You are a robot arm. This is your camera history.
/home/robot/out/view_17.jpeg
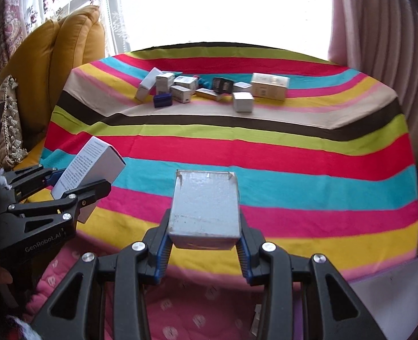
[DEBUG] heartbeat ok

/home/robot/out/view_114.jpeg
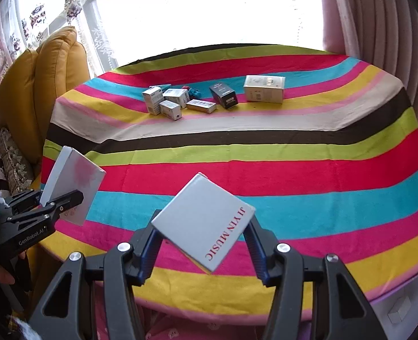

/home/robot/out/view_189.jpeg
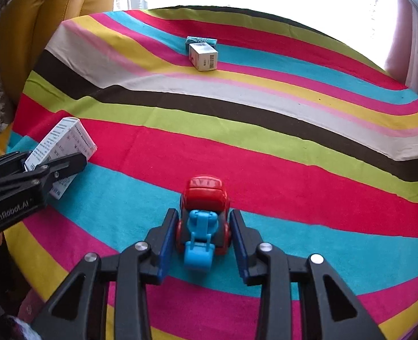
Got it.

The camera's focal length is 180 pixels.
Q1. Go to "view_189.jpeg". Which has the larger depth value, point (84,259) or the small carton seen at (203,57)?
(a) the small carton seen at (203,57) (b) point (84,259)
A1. a

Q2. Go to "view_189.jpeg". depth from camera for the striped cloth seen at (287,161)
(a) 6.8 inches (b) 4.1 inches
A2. a

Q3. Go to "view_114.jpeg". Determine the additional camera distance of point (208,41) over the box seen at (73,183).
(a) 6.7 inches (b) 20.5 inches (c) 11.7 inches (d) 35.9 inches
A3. c

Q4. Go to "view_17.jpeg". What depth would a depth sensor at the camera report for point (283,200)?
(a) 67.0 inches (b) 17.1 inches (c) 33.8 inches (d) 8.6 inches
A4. d

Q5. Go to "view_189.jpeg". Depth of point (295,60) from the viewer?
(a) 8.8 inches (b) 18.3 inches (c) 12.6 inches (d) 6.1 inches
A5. c

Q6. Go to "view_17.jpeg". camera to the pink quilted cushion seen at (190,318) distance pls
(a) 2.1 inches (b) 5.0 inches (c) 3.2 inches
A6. b

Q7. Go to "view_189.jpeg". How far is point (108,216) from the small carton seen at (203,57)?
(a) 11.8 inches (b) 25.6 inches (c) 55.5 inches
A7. a

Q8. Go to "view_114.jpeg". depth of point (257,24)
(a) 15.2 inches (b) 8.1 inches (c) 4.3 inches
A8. a

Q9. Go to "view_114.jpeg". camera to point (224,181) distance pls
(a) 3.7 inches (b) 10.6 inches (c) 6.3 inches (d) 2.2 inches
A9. b

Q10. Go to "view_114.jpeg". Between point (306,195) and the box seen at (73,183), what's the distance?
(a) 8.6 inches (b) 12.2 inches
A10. b

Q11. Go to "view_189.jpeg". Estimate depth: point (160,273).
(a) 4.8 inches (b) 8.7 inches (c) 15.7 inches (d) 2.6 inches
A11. d

